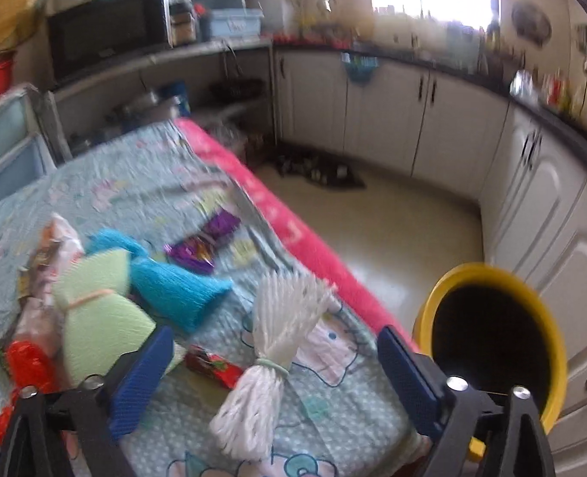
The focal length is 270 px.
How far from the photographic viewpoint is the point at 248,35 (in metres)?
1.10

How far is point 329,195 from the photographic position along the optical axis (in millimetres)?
1347

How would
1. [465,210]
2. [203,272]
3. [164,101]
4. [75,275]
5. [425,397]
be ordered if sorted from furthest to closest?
1. [465,210]
2. [164,101]
3. [203,272]
4. [75,275]
5. [425,397]

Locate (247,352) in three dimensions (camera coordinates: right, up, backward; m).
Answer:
(-0.036, -0.090, -0.193)

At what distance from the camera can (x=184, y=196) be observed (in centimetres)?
34.1

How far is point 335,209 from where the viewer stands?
1263 mm

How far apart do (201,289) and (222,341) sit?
0.05 m

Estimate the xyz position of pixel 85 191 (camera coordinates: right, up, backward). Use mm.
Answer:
(-386, 97, -376)

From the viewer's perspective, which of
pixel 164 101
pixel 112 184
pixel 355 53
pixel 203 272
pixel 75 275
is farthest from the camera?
pixel 355 53

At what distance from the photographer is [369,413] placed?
0.15 m

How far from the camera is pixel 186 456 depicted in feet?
0.41

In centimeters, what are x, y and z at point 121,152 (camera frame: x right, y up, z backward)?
(-38.9, 20.6, -49.0)

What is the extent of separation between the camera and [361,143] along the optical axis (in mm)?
1391

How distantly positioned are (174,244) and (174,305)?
0.10 m

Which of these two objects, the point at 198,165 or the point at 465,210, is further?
the point at 465,210

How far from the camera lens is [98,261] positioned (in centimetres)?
17.5

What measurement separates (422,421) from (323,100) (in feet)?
4.95

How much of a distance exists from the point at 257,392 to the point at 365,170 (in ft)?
4.93

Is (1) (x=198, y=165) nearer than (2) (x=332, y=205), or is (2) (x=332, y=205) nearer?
(1) (x=198, y=165)

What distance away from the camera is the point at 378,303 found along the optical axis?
23.1 cm

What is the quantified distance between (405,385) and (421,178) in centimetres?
146.9

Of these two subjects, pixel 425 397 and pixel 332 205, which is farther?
pixel 332 205

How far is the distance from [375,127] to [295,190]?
0.56 metres
